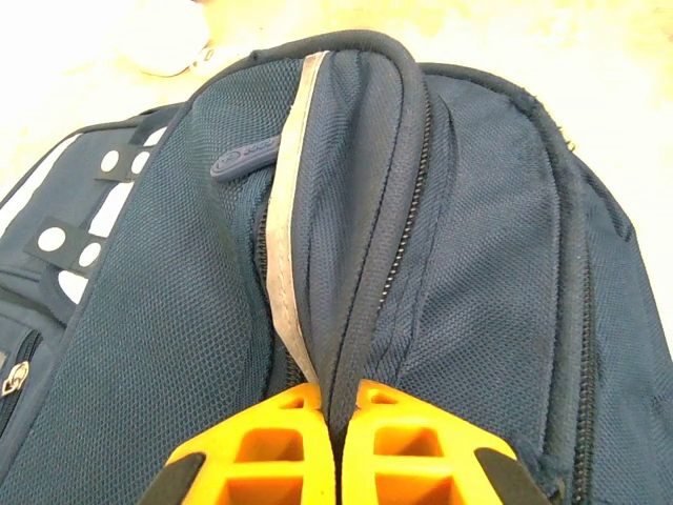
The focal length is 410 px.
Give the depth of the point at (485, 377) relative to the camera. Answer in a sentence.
The z-distance from the camera to the point at (485, 377) is 106 mm.
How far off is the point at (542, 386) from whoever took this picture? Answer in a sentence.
The camera's distance to the point at (542, 386) comes out to 102 mm.
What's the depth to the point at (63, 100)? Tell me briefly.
The scene depth at the point at (63, 100) is 510 mm.
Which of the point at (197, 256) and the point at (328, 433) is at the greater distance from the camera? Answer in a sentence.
Seen from the camera, of the point at (197, 256) and the point at (328, 433) the further one is the point at (197, 256).
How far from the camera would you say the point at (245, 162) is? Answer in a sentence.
From where the picture was taken, the point at (245, 162) is about 123 mm away.
